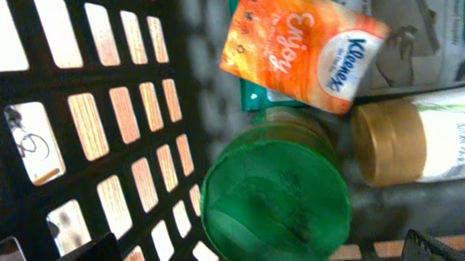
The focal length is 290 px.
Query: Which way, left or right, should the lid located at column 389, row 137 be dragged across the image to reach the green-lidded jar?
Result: Left
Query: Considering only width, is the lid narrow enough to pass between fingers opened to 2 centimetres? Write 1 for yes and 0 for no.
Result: 0
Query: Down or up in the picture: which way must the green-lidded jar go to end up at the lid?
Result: Up
